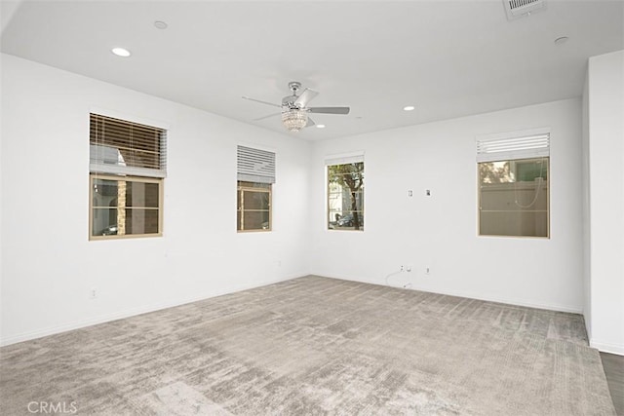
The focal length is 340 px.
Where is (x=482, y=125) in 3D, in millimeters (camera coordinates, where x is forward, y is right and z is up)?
(5266, 2656, 1294)

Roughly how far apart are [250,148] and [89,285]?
320cm

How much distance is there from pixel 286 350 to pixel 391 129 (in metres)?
4.42

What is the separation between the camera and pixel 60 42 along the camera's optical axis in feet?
10.2

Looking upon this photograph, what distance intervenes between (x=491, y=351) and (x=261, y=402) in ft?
7.34

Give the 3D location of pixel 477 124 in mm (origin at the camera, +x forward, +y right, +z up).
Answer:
(5309, 2600, 1319)

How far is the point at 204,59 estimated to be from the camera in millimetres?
3441

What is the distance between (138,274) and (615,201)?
5387 mm

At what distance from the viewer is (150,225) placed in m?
4.62

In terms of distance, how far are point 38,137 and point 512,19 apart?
461cm

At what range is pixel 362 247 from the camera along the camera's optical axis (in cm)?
654

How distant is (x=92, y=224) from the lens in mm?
4004

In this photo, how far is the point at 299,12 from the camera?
261cm

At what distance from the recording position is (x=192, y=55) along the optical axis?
333 cm

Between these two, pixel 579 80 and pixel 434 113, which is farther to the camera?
pixel 434 113

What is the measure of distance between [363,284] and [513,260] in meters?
2.46

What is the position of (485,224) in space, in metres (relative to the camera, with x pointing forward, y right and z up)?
(5.26, 2.70, -0.26)

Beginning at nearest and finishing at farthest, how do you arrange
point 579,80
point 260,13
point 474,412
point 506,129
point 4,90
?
point 474,412 < point 260,13 < point 4,90 < point 579,80 < point 506,129

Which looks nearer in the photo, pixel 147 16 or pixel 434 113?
pixel 147 16

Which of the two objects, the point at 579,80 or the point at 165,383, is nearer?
the point at 165,383

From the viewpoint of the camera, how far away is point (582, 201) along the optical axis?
4.39 meters

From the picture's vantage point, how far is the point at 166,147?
4.70m

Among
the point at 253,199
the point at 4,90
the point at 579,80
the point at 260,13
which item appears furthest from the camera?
the point at 253,199
